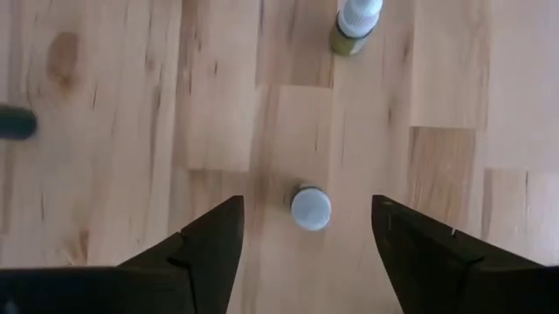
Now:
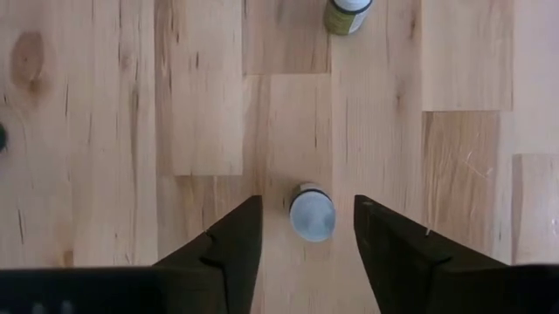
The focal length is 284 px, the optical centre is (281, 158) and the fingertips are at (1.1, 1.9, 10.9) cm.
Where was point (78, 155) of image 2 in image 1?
[101, 145]
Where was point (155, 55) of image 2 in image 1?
[178, 60]
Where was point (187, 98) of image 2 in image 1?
[204, 101]
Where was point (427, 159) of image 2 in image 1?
[412, 168]
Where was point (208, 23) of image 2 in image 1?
[228, 35]
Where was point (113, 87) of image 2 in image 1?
[138, 86]
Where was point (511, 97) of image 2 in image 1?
[485, 117]
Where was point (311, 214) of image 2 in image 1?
[310, 208]
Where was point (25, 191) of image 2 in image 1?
[49, 175]
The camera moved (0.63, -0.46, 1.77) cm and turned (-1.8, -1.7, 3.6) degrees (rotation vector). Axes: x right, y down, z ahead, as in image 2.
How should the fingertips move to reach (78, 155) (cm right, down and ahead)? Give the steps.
Same point in image 1: (101, 145)
Lens distortion: small
Corrected for the turn = (101, 145) rotated by (1.8, 1.7, -3.6) degrees = (112, 147)
Disparity in x = 112 − 78 = 34 px
Pixels from centre = 112 − 281 = -169 px
Depth = (focal length × move right − pixels from centre × move ahead) / disparity = (284 × 0.63 − (-169) × 1.77) / 34 = (178.92 − (-299.13)) / 34 = 478.05 / 34 = 14.1 cm
Right of the camera = (x − centre x) × depth / focal length = (78 − 281) × 14.1 / 284 = -10.1 cm
Down from the camera = (y − centre y) × depth / focal length = (155 − 158) × 14.1 / 284 = -0.1 cm
Offset = (right, down, depth) − fingertips = (-10.1, -0.1, 14.1) − (1.1, 1.9, 10.9) = (-11.2, -2.0, 3.2) cm
Between the fingers? no
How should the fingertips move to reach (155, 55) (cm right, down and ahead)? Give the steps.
Same point in image 1: (178, 60)
Lens distortion: small
Corrected for the turn = (178, 60) rotated by (1.8, 1.7, -3.6) degrees = (180, 57)
Disparity in x = 180 − 155 = 25 px
Pixels from centre = 180 − 281 = -101 px
Depth = (focal length × move right − pixels from centre × move ahead) / disparity = (284 × 0.63 − (-101) × 1.77) / 25 = (178.92 − (-178.77)) / 25 = 357.69 / 25 = 14.3 cm
Right of the camera = (x − centre x) × depth / focal length = (155 − 281) × 14.3 / 284 = -6.3 cm
Down from the camera = (y − centre y) × depth / focal length = (55 − 158) × 14.3 / 284 = -5.2 cm
Offset = (right, down, depth) − fingertips = (-6.3, -5.2, 14.3) − (1.1, 1.9, 10.9) = (-7.4, -7.1, 3.4) cm
Between the fingers? no
